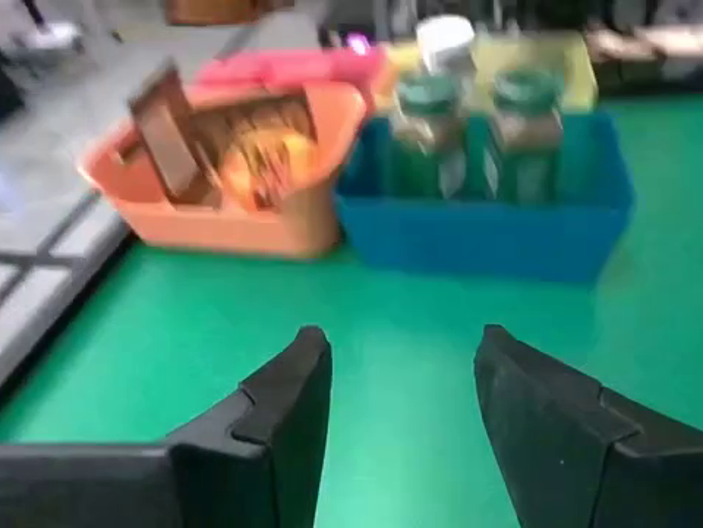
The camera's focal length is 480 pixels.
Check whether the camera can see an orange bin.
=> Yes
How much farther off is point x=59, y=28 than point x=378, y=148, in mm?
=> Estimated 3620mm.
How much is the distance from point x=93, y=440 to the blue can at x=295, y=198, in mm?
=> I can't answer that: there isn't a blue can in the photo.
